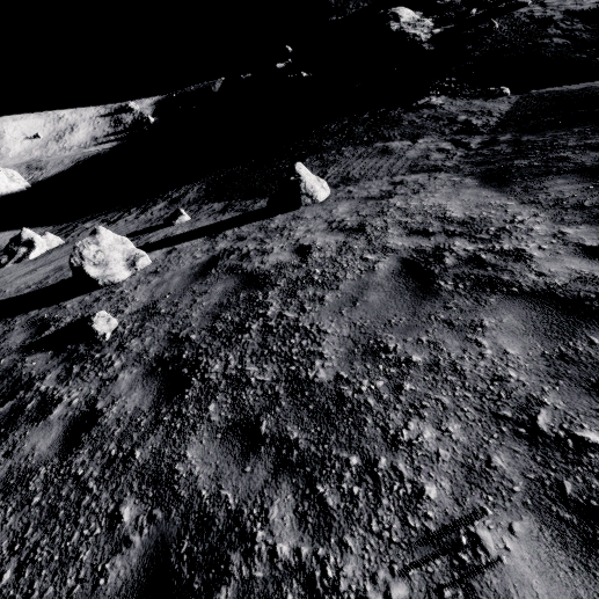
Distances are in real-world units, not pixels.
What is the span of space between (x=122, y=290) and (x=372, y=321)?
17.8ft

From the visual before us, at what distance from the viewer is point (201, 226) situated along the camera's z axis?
11.0 meters

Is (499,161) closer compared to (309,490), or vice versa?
(309,490)

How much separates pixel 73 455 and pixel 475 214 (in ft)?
20.3

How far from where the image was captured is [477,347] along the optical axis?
10.6 ft

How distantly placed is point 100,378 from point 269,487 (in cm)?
305

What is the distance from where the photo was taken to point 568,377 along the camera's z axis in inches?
107

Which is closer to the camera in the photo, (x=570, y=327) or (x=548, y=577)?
(x=548, y=577)

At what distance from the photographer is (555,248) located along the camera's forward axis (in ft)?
14.2

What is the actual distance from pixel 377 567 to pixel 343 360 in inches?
69.2

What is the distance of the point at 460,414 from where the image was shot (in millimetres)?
2709

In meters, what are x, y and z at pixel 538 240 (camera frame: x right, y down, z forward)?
(2.98, -0.74, 4.60)

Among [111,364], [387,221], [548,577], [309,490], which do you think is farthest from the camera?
[387,221]

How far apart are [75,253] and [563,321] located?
9002mm

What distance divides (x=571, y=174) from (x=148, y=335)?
7256 millimetres

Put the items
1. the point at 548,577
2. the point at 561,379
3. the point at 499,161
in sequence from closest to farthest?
the point at 548,577 → the point at 561,379 → the point at 499,161

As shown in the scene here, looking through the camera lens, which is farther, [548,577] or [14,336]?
[14,336]

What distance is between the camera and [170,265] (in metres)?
7.83

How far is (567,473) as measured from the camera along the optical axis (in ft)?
7.13

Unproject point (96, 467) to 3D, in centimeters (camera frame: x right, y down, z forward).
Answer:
(-182, 150, 335)

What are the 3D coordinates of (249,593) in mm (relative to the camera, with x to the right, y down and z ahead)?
(-283, 1673, 2125)

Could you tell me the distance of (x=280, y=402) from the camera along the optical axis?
3.34m

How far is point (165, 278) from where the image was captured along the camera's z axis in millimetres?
7197
